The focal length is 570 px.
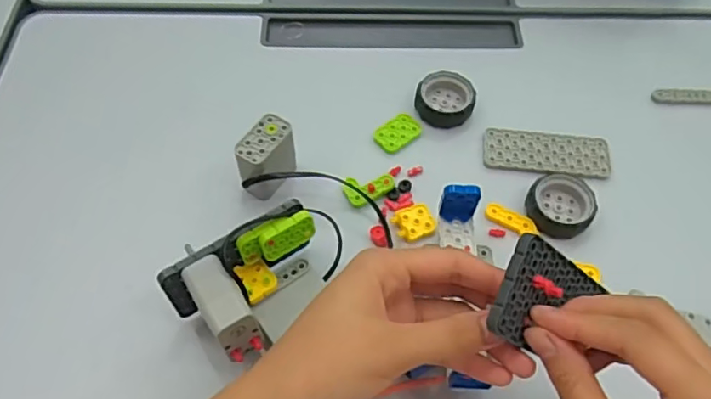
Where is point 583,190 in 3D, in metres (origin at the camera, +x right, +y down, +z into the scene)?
(0.172, -0.007, 0.433)

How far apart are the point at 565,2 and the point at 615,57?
3.20 inches

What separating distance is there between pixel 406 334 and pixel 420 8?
0.401 metres

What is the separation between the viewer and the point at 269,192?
1.450 ft

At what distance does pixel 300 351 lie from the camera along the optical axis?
0.858 ft

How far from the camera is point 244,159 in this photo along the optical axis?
0.405 metres

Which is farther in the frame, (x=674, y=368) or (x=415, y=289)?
(x=415, y=289)

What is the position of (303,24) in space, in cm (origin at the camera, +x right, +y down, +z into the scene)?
(-5.0, -16.9, 55.3)

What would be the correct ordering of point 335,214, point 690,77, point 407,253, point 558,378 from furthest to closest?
point 690,77 → point 335,214 → point 407,253 → point 558,378

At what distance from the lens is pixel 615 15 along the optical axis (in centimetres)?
55.5

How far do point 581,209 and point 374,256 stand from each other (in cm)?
22.1

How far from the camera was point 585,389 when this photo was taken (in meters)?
0.253

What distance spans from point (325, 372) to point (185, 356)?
15.8 cm

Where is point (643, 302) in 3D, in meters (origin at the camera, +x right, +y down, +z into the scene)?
(0.131, 0.047, 0.260)

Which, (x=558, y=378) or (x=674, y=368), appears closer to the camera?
(x=674, y=368)

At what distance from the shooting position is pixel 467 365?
0.953 feet

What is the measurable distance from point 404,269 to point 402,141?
203mm

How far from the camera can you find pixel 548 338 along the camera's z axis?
264 mm

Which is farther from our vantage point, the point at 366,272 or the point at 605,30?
the point at 605,30

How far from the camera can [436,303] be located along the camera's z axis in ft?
1.019

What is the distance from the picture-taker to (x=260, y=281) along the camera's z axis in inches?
14.73

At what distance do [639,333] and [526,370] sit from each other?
2.21 inches

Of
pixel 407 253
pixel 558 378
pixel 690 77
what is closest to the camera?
pixel 558 378
